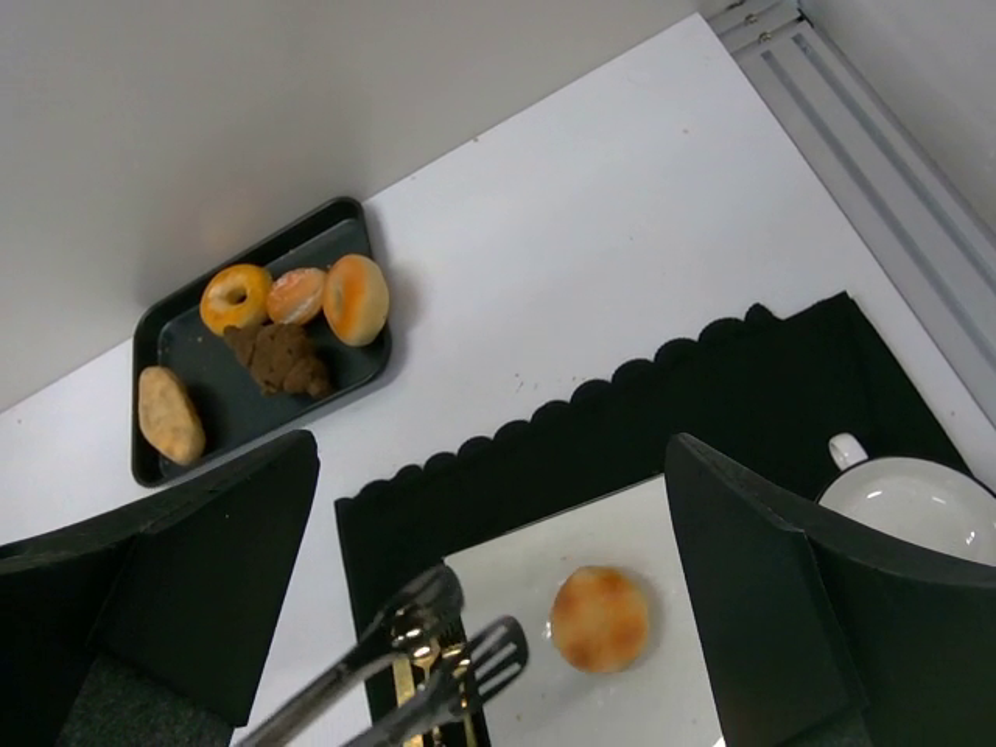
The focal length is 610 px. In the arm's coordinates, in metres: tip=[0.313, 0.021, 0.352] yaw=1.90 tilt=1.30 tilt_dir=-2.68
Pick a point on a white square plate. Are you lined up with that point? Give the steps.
White square plate: pixel (659, 701)
Spot straight below the gripper: (702, 566)
Error right in the picture ≈ -0.036 m
Error up in the picture ≈ -0.085 m
Picture right, in the arm's axes = (cos(yaw), sin(yaw)) = (cos(1.90), sin(1.90)) = (-0.323, 0.946)
Picture up, in the arm's axes = (-sin(yaw), cos(yaw)) = (-0.946, -0.323)
Move = error right × picture right + error up × picture up = -0.036 × (-0.323, 0.946) + (-0.085) × (-0.946, -0.323) = (0.092, -0.007) m
Target = tip + move = (0.313, 0.021) + (0.092, -0.007) = (0.405, 0.014) m
Length of the move = √(0.092² + (-0.007)²) = 0.092 m
Lined up (within 0.02 m)? 0.092 ≥ 0.02, so no
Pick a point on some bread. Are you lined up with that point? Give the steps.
Bread: pixel (599, 618)
Spot straight below the gripper: (702, 566)
Error right in the picture ≈ -0.063 m
Error up in the picture ≈ -0.035 m
Picture right, in the arm's axes = (cos(yaw), sin(yaw)) = (cos(1.90), sin(1.90)) = (-0.323, 0.946)
Picture up, in the arm's axes = (-sin(yaw), cos(yaw)) = (-0.946, -0.323)
Move = error right × picture right + error up × picture up = -0.063 × (-0.323, 0.946) + (-0.035) × (-0.946, -0.323) = (0.053, -0.048) m
Target = tip + move = (0.313, 0.021) + (0.053, -0.048) = (0.366, -0.027) m
Length of the move = √(0.053² + (-0.048)²) = 0.072 m
Lined up (within 0.02 m)? 0.072 ≥ 0.02, so no
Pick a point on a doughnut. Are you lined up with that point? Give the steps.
Doughnut: pixel (358, 299)
Spot straight below the gripper: (702, 566)
Error right in the picture ≈ -0.272 m
Error up in the picture ≈ 0.238 m
Picture right, in the arm's axes = (cos(yaw), sin(yaw)) = (cos(1.90), sin(1.90)) = (-0.323, 0.946)
Picture up, in the arm's axes = (-sin(yaw), cos(yaw)) = (-0.946, -0.323)
Move = error right × picture right + error up × picture up = -0.272 × (-0.323, 0.946) + 0.238 × (-0.946, -0.323) = (-0.137, -0.334) m
Target = tip + move = (0.313, 0.021) + (-0.137, -0.334) = (0.176, -0.313) m
Length of the move = √((-0.137)² + (-0.334)²) = 0.361 m
Lined up (within 0.02 m)? 0.361 ≥ 0.02, so no
